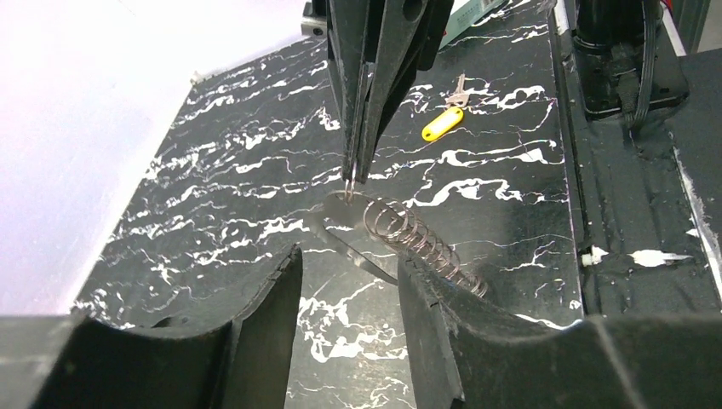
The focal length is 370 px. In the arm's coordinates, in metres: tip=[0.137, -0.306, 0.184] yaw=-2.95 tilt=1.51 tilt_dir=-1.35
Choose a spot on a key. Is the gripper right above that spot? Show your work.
Key: pixel (457, 101)
Going straight down, the gripper lands at: (456, 353)
Error right in the image ≈ 0.045 m
Error up in the image ≈ 0.258 m
Image right, in the arm's axes = (cos(yaw), sin(yaw)) = (cos(-2.95), sin(-2.95)) = (-0.982, -0.190)
Image up, in the arm's axes = (-sin(yaw), cos(yaw)) = (0.190, -0.982)
Move = error right · image right + error up · image up = 0.045 · (-0.982, -0.190) + 0.258 · (0.190, -0.982) = (0.005, -0.262) m
Goal = tip + move = (0.137, -0.306) + (0.005, -0.262) = (0.142, -0.568) m
Length of the move = √(0.005² + (-0.262)²) = 0.262 m
Lined up (within 0.02 m)? 0.262 ≥ 0.02, so no
